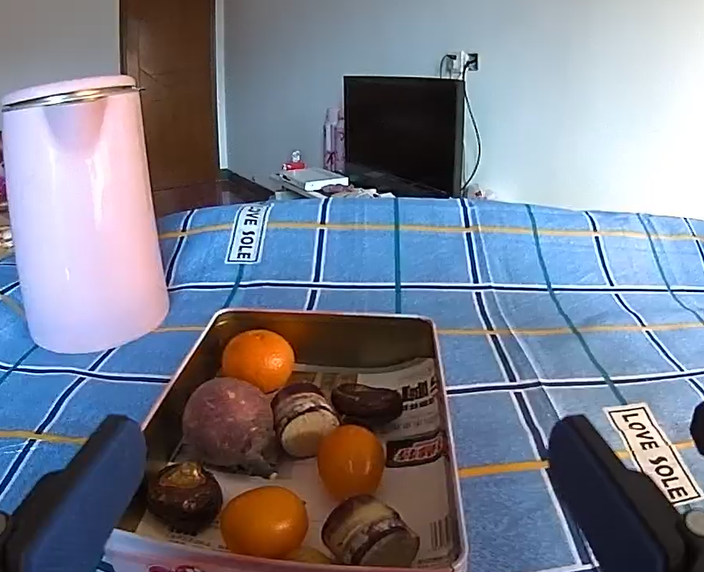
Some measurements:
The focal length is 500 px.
which nearer the spot at 527,165 or the purple-brown round fruit near 230,425:
purple-brown round fruit near 230,425
camera range to the spot at 23,76 (mm):
3072
further back: the spot at 673,540 or the blue checked tablecloth near 520,293:
blue checked tablecloth near 520,293
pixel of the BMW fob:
BMW fob not visible.
depth at the spot at 168,199 (mm):
3827
